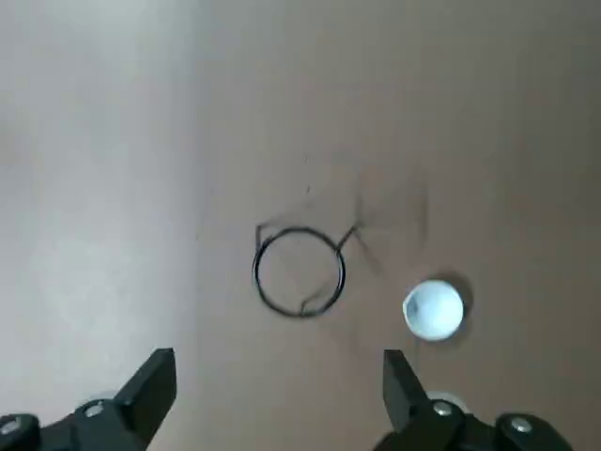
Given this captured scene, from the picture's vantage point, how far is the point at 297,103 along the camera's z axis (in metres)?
0.42

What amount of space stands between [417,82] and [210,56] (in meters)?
0.24

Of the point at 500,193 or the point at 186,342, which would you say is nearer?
the point at 500,193

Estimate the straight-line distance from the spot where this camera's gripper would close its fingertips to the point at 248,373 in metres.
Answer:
0.33

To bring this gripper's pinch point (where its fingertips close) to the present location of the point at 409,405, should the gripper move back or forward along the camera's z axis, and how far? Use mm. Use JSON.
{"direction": "back", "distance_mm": 51}

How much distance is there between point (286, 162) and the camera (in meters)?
0.43

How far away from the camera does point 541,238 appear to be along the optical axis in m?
0.42

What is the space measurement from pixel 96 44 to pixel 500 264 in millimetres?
548

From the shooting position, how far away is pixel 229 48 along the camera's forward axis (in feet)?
1.39

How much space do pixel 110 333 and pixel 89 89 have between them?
0.995 feet

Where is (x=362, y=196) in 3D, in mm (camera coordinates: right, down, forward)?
(72, -36, 430)

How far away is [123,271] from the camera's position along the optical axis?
1.489ft

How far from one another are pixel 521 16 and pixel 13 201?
0.64 metres

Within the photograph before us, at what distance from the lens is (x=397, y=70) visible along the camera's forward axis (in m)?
0.41

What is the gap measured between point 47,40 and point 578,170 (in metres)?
0.64

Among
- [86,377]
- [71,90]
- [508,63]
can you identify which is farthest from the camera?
[86,377]

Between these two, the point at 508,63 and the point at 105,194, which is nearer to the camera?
the point at 508,63

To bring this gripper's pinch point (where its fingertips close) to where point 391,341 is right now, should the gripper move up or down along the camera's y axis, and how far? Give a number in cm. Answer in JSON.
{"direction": "down", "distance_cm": 8.5}

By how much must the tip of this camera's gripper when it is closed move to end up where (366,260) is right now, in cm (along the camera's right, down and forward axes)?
(8.6, -1.4, 28.1)

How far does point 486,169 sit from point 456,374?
0.817 ft

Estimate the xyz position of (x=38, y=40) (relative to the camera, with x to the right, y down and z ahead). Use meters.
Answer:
(-0.317, -0.224, 0.435)

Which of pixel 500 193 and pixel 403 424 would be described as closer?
pixel 403 424

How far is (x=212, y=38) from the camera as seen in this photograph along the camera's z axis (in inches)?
16.66

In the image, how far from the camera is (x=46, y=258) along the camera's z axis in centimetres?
45.8

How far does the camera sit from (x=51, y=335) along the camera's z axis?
467 millimetres

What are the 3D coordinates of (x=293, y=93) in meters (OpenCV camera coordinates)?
(-0.010, -0.156, 0.424)

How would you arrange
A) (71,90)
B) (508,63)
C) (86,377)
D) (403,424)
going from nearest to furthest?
(403,424), (508,63), (71,90), (86,377)
